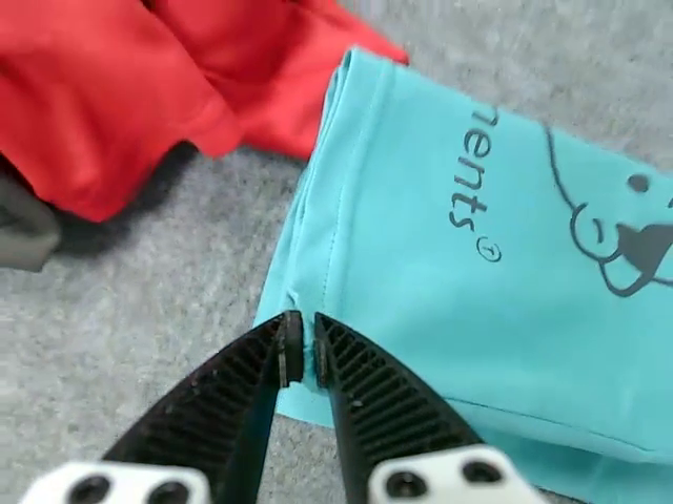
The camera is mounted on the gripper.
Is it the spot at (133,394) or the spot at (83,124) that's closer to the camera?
the spot at (83,124)
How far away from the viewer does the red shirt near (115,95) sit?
0.160 m
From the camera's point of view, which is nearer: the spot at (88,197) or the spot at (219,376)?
the spot at (219,376)
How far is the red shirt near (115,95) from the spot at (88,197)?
0.040 m
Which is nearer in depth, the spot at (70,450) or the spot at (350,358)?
the spot at (350,358)
